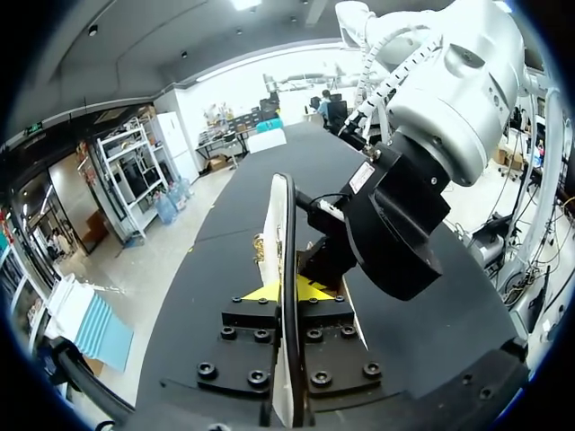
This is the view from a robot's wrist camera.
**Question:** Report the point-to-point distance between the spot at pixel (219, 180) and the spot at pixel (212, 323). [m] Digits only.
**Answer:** 4.21

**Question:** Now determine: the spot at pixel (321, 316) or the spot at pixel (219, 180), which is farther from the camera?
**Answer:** spot at pixel (219, 180)

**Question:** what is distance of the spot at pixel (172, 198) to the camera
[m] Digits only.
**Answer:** 3.01

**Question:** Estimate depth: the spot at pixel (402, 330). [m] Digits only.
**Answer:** 0.20

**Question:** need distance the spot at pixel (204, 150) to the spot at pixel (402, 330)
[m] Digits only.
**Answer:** 6.04

